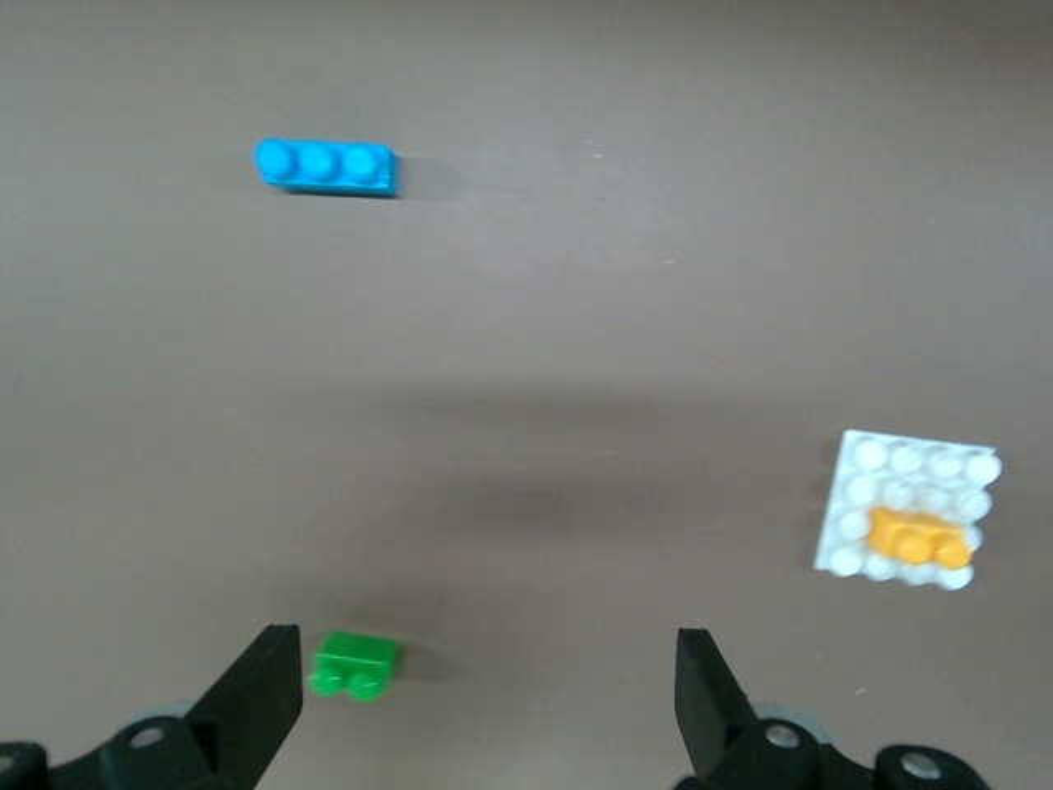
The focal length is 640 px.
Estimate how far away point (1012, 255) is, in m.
0.51
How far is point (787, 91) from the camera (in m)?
0.49
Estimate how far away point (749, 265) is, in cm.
51.7
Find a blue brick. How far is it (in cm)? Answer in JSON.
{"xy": [298, 165], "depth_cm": 47.1}
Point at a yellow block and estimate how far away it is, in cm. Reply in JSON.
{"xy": [915, 539], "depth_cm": 50.1}
